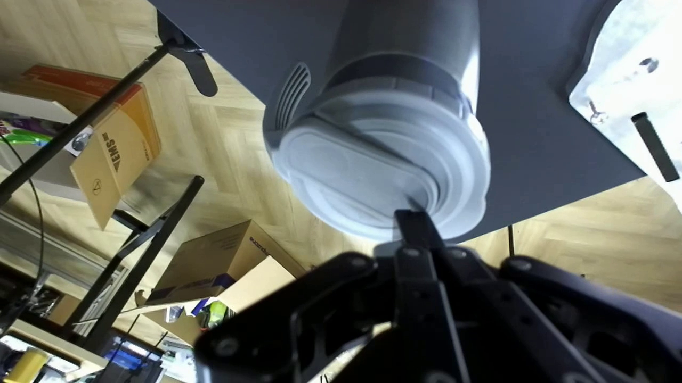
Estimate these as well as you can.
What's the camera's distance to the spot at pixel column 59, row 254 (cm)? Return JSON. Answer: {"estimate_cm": 238.4}
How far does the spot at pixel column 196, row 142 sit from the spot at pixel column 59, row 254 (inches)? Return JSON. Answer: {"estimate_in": 60.5}
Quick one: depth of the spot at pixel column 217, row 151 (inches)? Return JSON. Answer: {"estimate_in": 61.1}
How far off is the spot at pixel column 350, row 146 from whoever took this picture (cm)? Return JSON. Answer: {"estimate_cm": 15.2}
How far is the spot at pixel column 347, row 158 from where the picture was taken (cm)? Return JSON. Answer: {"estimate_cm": 15.6}
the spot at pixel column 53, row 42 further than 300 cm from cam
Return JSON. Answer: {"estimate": false}
